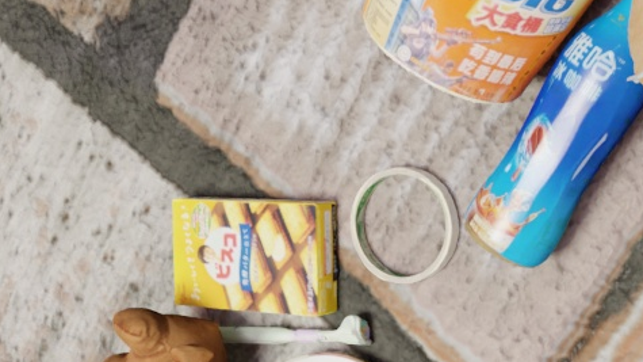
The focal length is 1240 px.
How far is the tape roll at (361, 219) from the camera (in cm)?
91.5
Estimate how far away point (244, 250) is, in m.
0.957
